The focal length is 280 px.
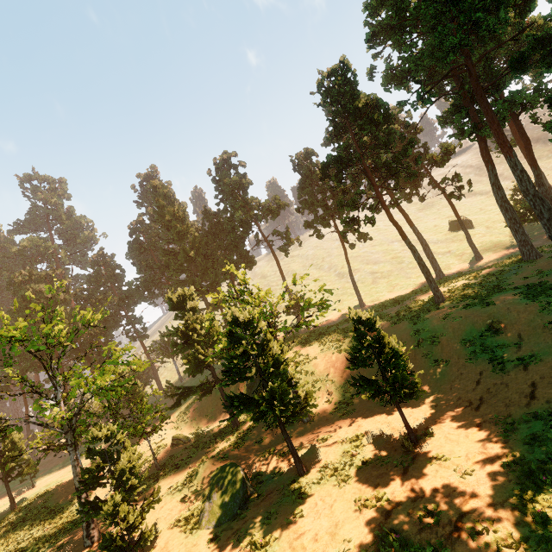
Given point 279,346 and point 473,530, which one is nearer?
point 473,530

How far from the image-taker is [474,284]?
2405 centimetres

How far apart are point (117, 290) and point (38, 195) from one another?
35136 millimetres

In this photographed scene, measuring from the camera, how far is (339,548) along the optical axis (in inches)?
335

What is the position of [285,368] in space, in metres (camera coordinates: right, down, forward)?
(0.43, 4.45, 13.24)

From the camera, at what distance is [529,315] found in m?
15.5

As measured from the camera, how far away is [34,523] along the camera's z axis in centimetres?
2072

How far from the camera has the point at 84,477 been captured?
1220 centimetres

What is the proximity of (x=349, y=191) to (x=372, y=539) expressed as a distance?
90.6 ft

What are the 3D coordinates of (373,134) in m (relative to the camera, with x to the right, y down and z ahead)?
(8.48, -12.29, 23.91)

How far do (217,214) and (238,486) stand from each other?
39325 mm

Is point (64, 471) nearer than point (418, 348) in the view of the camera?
No

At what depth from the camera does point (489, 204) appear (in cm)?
6481

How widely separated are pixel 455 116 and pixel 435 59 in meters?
5.11

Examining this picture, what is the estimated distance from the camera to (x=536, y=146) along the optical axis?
73875mm

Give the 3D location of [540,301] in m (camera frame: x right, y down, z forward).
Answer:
(15.11, 1.45, 15.77)

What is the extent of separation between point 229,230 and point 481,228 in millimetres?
46581

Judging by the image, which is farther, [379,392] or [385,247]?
[385,247]

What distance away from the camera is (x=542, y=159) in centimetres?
6750

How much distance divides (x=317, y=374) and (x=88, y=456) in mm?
16359

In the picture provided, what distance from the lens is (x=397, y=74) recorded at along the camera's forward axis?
2606cm

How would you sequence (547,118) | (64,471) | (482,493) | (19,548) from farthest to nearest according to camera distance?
(547,118) > (64,471) > (19,548) > (482,493)

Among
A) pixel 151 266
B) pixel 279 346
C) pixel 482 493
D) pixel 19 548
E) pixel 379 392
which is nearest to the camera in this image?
pixel 482 493
